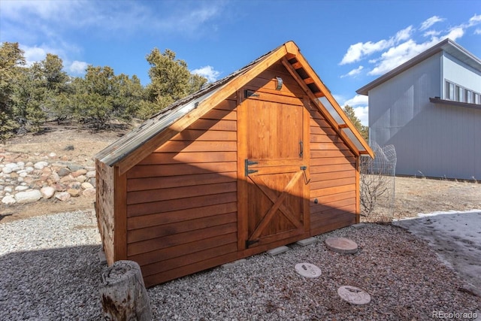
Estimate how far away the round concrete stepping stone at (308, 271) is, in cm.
336.7
